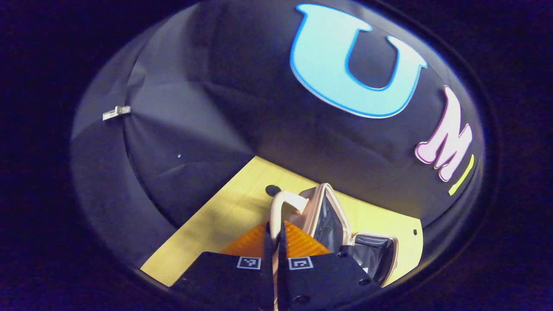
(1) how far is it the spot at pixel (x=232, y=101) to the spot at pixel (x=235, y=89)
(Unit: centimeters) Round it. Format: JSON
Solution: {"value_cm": 4}
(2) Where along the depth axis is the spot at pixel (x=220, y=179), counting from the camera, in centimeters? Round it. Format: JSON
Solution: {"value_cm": 50}
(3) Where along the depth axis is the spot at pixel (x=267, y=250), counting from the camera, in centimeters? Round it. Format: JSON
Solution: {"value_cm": 8}
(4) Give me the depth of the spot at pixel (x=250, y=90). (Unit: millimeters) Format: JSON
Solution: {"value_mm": 319}
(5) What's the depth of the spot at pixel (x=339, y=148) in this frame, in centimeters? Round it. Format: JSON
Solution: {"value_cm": 36}
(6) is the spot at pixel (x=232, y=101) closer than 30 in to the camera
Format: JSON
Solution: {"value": true}
